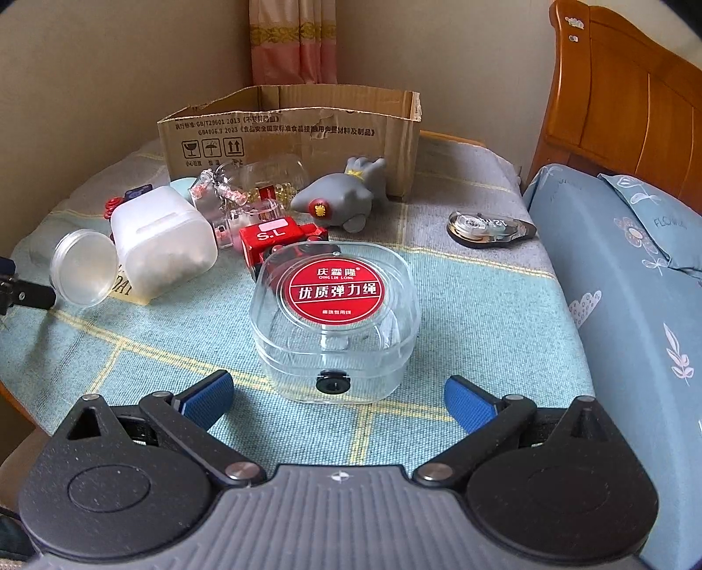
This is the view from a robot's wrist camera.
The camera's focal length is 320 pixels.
Input: depth check: the spot at pixel [220, 194] vs the frosted white tub near [162, 239], which is farther
Answer in a sentence.
Output: In terms of distance to the camera, between the spot at pixel [220, 194] and the frosted white tub near [162, 239] the larger belongs to the spot at pixel [220, 194].
Input: What's the z-distance of the checked cloth near [461, 351] from the camera? No need to be exact. Answer in a sentence.
Output: Looking through the camera, the checked cloth near [461, 351] is about 17 centimetres away.
Input: Depth of the open cardboard box near [290, 132] from the viewer? No need to be exact. Answer in a sentence.
Output: From the lens, the open cardboard box near [290, 132] is about 25 centimetres away.
